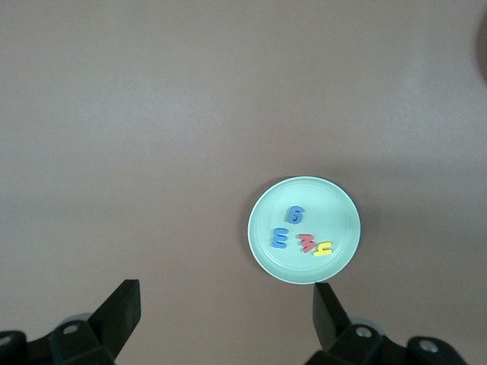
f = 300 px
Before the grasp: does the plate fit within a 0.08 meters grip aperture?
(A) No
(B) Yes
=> (A) No
